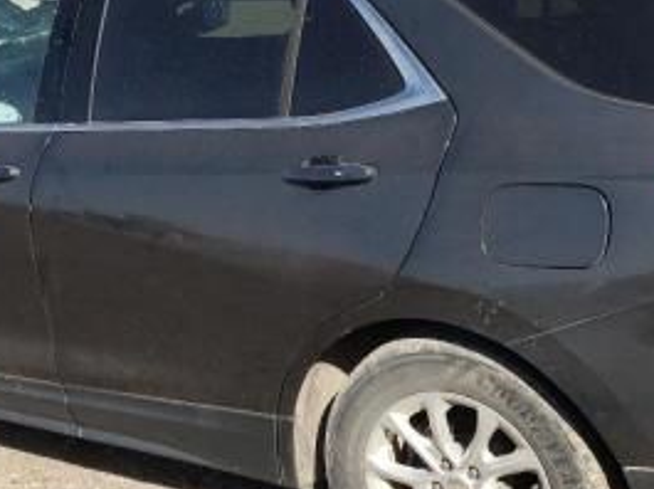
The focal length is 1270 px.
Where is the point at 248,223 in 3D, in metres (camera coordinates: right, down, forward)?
(-0.20, -0.05, 3.18)

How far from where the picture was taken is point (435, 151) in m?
2.93

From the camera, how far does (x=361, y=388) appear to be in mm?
3144

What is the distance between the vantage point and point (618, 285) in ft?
8.83

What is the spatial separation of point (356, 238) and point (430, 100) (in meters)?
0.37

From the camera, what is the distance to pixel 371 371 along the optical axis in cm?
311

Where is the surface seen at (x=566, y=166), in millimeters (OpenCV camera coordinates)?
(523, -170, 2761)

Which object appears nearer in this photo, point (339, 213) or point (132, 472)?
point (339, 213)

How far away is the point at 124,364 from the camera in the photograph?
355cm

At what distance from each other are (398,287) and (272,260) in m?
0.37

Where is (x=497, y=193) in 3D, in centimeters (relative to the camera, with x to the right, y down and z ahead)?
(38, -11, 283)

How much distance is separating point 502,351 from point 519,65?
0.66m

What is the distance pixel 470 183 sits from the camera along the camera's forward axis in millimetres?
2865

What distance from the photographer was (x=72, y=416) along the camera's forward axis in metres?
3.76

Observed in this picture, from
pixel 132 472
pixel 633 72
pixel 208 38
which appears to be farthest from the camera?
pixel 132 472

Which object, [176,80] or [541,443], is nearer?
[541,443]

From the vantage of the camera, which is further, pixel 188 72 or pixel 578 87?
pixel 188 72

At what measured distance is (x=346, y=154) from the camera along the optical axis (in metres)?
3.06

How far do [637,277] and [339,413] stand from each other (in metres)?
0.90

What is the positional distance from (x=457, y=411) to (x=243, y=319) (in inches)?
23.7

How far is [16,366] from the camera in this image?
382 cm

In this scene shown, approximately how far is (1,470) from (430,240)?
208cm

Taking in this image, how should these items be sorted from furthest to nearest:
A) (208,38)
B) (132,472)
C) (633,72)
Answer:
(132,472) → (208,38) → (633,72)
